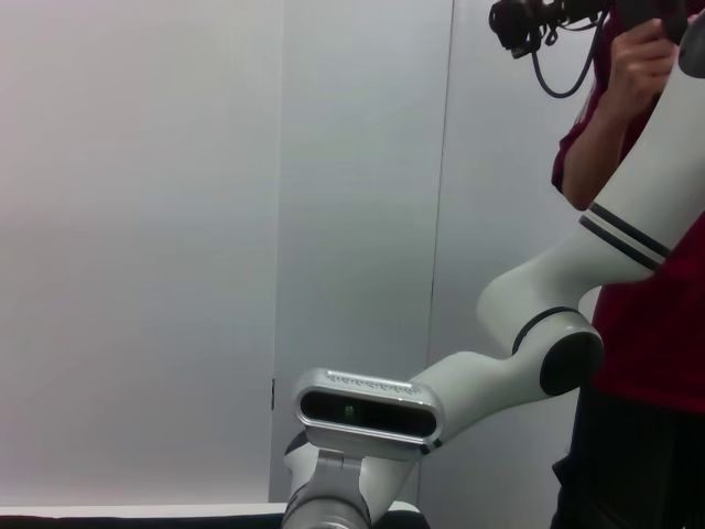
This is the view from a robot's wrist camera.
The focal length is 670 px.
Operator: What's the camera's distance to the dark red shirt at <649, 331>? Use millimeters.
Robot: 887
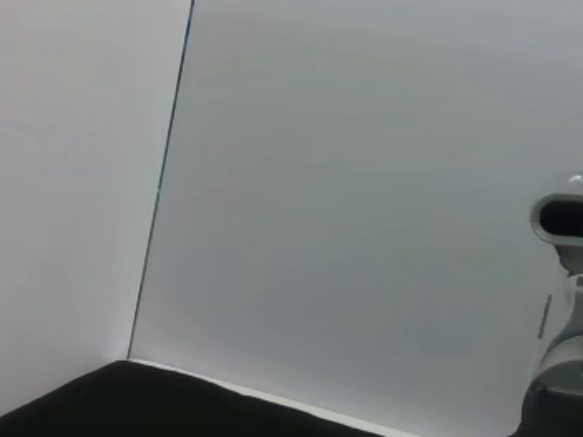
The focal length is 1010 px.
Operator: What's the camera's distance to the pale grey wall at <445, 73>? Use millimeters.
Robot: 902
